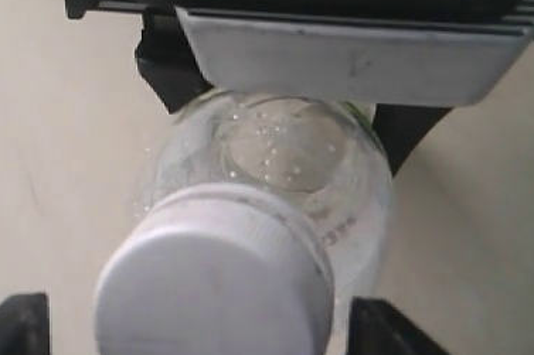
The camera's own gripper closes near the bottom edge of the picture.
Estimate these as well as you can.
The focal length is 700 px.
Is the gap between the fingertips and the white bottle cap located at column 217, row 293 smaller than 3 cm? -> yes
